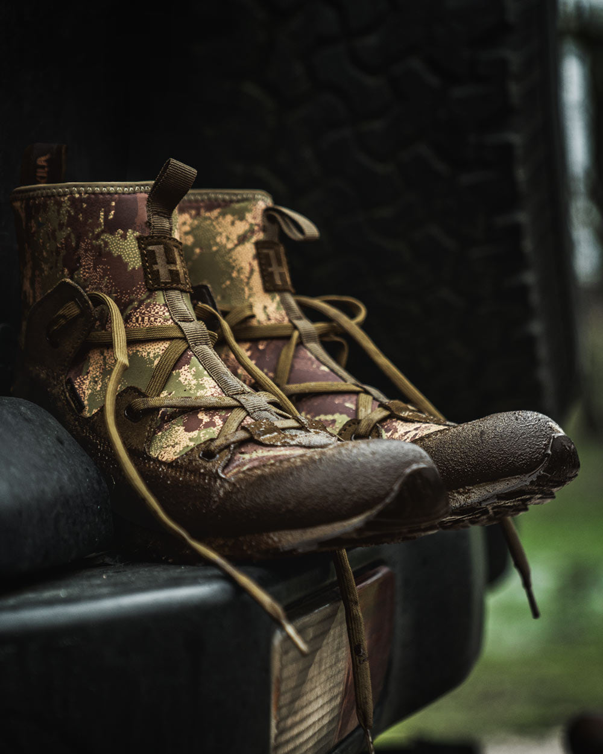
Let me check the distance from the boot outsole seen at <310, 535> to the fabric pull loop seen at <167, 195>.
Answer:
The real-world distance between the boot outsole seen at <310, 535> and the fabric pull loop seen at <167, 195> is approximately 12.0 inches.
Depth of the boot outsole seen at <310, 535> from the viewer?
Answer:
The depth of the boot outsole seen at <310, 535> is 32.8 inches.
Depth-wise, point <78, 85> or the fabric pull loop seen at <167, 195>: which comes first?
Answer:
Of point <78, 85> and the fabric pull loop seen at <167, 195>, the lower depth value goes to the fabric pull loop seen at <167, 195>.
